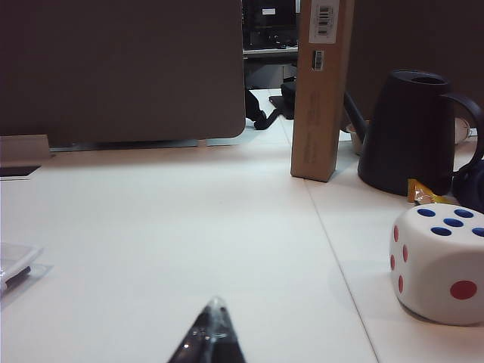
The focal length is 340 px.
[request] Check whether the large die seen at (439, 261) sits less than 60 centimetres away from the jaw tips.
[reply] Yes.
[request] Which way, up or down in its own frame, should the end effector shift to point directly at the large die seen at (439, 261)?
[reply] Down.
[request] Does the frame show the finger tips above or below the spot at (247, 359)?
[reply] Above.
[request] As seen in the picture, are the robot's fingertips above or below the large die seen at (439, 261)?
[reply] Below.
